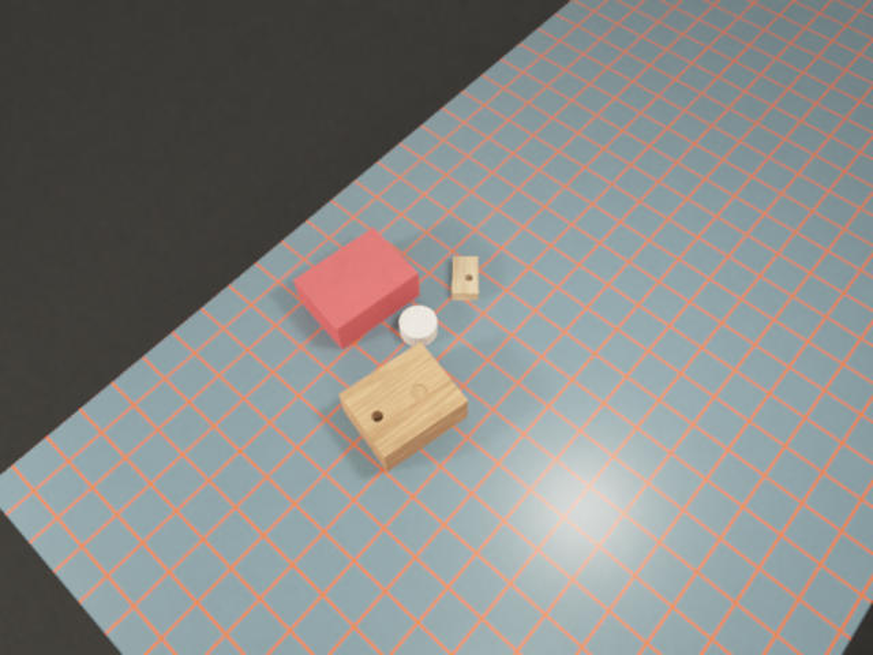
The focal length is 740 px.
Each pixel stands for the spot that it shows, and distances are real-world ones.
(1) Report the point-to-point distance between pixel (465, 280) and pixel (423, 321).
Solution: 4 inches
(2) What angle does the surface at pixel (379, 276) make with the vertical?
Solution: 90°
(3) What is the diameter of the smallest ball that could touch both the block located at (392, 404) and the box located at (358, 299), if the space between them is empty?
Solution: 3 inches
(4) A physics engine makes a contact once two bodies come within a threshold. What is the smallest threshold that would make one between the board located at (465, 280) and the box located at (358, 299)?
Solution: 2 inches
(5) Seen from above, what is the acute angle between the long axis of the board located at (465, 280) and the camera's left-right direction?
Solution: 89°
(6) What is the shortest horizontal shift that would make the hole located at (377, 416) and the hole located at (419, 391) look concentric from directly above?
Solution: 2 inches
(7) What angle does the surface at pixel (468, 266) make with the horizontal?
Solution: 0°
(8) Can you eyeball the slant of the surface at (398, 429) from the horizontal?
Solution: 0°
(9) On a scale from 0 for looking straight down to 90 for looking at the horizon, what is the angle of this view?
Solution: 29°
